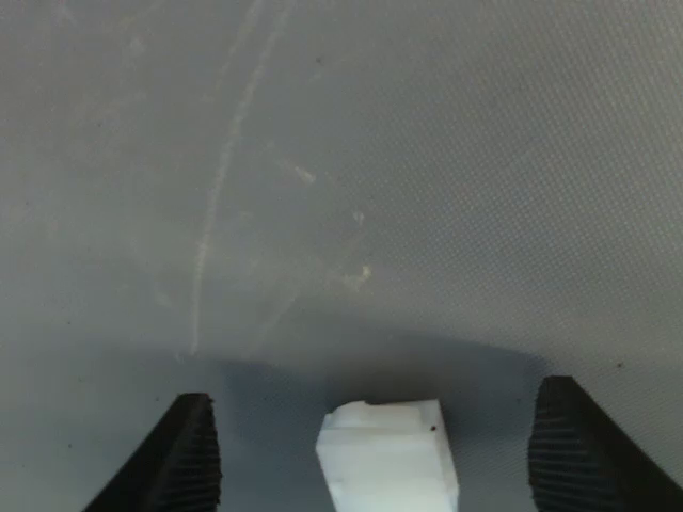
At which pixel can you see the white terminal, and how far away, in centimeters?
[387, 456], 12.4 centimeters

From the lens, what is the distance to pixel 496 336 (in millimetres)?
121

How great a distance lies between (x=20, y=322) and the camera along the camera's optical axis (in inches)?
5.46

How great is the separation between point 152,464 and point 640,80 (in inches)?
3.59

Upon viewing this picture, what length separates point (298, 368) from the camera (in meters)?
0.13

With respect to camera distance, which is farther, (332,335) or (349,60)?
(332,335)

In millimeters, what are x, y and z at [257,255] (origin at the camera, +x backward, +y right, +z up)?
(-121, -16, 0)

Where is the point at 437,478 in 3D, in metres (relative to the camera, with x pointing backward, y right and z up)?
(-0.126, 0.018, -0.043)

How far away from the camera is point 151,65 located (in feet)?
0.35

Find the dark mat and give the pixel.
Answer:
[427, 161]

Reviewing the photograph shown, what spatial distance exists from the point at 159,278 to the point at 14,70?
0.146ft

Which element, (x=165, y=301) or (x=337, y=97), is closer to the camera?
(x=337, y=97)

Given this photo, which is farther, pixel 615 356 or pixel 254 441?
pixel 254 441

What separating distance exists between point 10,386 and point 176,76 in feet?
0.28

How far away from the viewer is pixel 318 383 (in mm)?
133

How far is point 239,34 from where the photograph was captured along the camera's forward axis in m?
0.10

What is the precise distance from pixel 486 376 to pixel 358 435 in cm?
2.7

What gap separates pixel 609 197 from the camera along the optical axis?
0.10m

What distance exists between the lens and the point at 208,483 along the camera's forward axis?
112 millimetres
